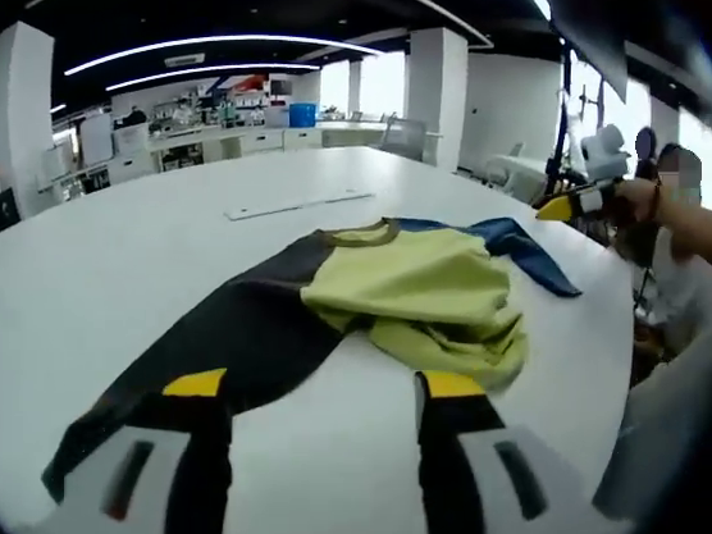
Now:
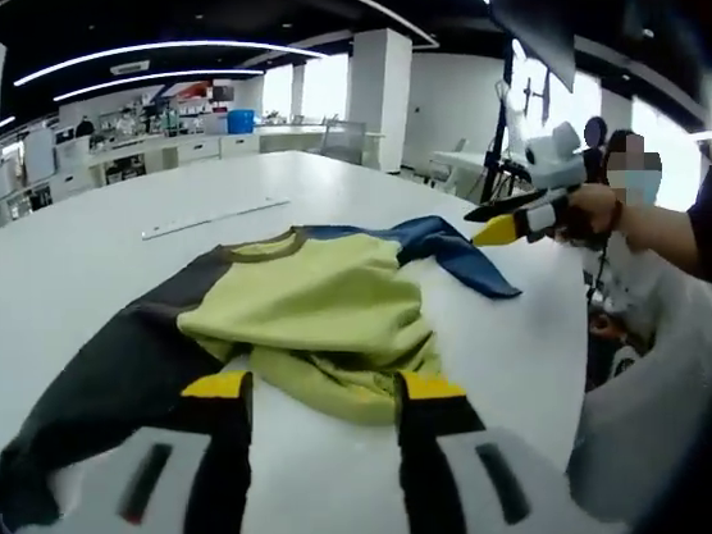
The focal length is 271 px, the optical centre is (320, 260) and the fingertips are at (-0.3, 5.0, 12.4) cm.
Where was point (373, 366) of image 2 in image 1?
[477, 340]
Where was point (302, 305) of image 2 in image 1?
[412, 284]
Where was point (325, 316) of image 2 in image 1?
[434, 295]
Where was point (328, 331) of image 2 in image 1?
[439, 306]
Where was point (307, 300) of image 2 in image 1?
[416, 280]
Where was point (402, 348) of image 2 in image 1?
[501, 324]
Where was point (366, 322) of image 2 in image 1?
[471, 300]
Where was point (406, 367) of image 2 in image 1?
[499, 344]
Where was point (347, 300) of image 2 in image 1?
[452, 281]
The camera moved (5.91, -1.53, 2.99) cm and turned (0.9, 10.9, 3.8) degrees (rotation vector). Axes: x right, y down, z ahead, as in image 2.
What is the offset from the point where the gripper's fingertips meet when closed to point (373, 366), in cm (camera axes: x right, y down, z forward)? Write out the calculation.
Same point in image 1: (477, 340)
Lens distortion: too large to triangulate
Depth by eye ≈ 18.5 cm
Right of the camera ≈ 3.8 cm
Down from the camera ≈ 7.8 cm
Offset = (right, down, depth) - fingertips = (3.8, 7.8, 18.5) - (-0.3, 5.0, 12.4) = (4.1, 2.8, 6.1) cm
Between the fingers? no
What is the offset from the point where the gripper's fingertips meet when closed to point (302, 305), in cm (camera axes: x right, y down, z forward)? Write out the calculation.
Same point in image 1: (412, 284)
Lens distortion: too large to triangulate
Depth by eye ≈ 21.0 cm
Right of the camera = (x - centre x) * depth / focal length = (302 - 320) * 21.0 / 271 = -1.4 cm
Down from the camera = (y - centre y) * depth / focal length = (305 - 260) * 21.0 / 271 = 3.5 cm
Offset = (right, down, depth) - fingertips = (-1.4, 3.5, 21.0) - (-0.3, 5.0, 12.4) = (-1.1, -1.5, 8.6) cm
Between the fingers? no
